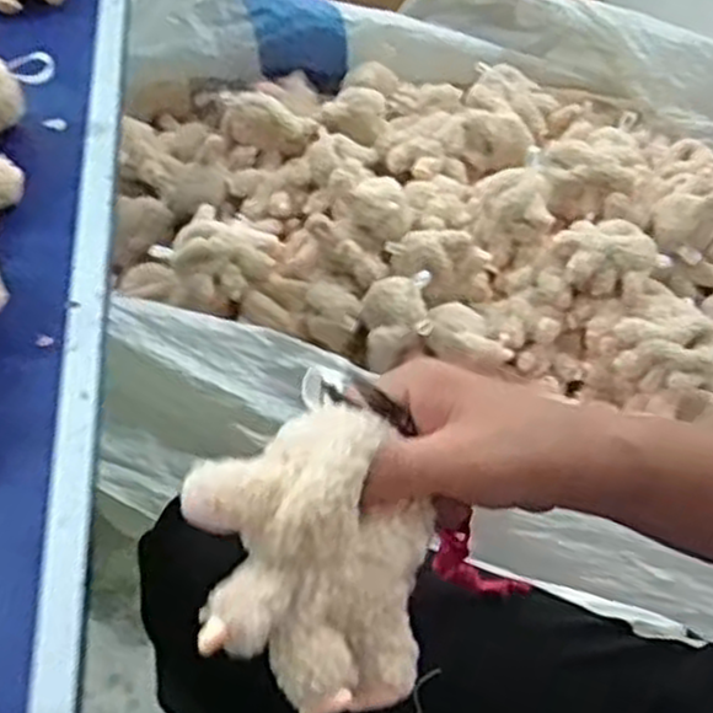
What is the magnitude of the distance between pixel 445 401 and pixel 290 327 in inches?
28.91

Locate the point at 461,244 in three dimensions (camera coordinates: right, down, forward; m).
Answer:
(0.121, -0.129, 1.120)

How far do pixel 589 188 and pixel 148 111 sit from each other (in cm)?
69.0

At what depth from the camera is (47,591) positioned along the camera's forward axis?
47.8cm

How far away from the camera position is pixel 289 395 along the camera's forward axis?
3.359ft

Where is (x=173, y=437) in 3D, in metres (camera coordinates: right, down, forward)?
(-0.192, 0.085, 1.038)

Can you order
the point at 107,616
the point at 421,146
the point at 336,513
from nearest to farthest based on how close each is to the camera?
the point at 336,513 < the point at 107,616 < the point at 421,146

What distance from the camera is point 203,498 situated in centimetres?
37.6

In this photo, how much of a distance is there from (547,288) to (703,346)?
187 millimetres

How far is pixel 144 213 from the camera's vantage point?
128.0 cm

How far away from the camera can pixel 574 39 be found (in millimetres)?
1420

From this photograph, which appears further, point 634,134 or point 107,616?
point 634,134

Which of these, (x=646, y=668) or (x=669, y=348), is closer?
(x=646, y=668)

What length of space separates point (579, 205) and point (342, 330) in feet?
1.127

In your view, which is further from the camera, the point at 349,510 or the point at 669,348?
the point at 669,348

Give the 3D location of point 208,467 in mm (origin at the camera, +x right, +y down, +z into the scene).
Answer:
(-57, 43, 383)

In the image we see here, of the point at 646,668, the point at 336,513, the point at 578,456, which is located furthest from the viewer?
the point at 646,668

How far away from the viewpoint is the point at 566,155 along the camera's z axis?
3.878ft

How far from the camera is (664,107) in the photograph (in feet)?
4.437

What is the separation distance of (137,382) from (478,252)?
15.82 inches

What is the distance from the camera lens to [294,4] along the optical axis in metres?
1.342

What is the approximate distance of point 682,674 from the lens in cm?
54.0

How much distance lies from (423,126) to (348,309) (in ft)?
0.966
